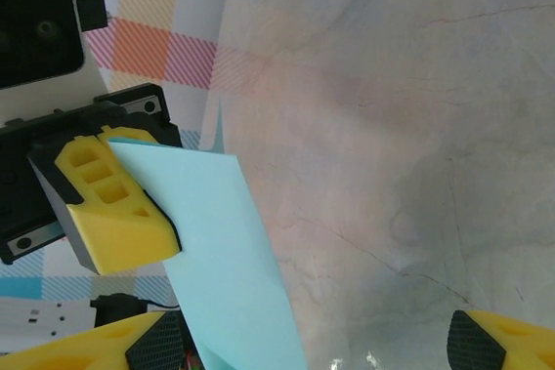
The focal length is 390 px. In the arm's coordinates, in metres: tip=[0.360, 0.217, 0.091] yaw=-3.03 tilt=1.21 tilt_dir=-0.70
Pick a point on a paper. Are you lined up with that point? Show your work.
Paper: at (225, 275)
Spot straight below the gripper: (520, 320)
Error right in the picture ≈ -0.043 m
Error up in the picture ≈ 0.016 m
Picture right, in the arm's axes = (cos(yaw), sin(yaw)) = (cos(-3.03), sin(-3.03)) = (-0.994, -0.111)
Picture up, in the arm's axes = (-sin(yaw), cos(yaw)) = (0.111, -0.994)
Move = error right × picture right + error up × picture up = -0.043 × (-0.994, -0.111) + 0.016 × (0.111, -0.994) = (0.045, -0.011) m
New position = tip + move = (0.360, 0.217) + (0.045, -0.011) = (0.405, 0.206) m
Distance to move = √(0.045² + (-0.011)²) = 0.046 m
Lined up (within 0.02 m)? 0.046 ≥ 0.02, so no
